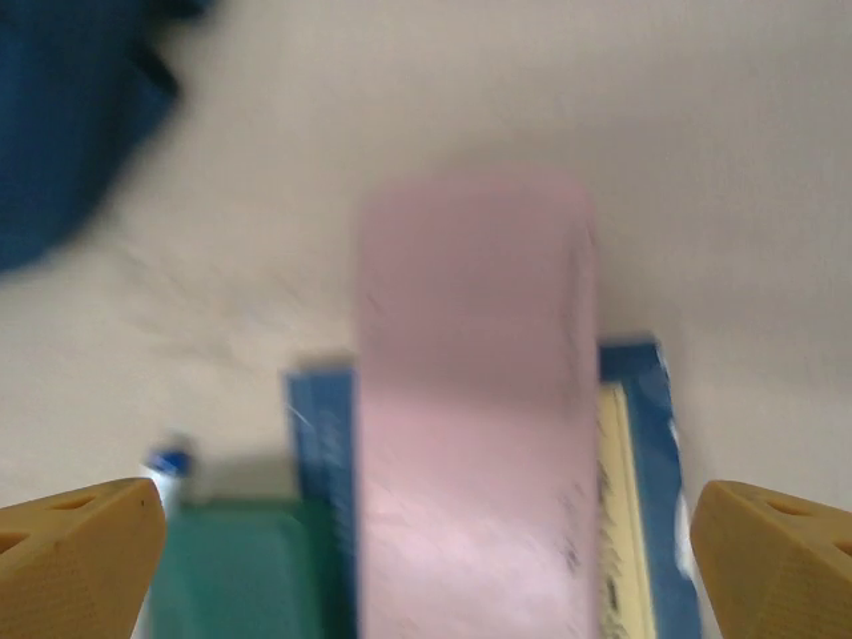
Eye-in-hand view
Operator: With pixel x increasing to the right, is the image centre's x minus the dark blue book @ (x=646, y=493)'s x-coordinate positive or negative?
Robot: negative
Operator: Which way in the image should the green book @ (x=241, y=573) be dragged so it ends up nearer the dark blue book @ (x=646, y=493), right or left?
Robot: right
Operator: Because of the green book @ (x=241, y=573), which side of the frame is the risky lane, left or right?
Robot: left
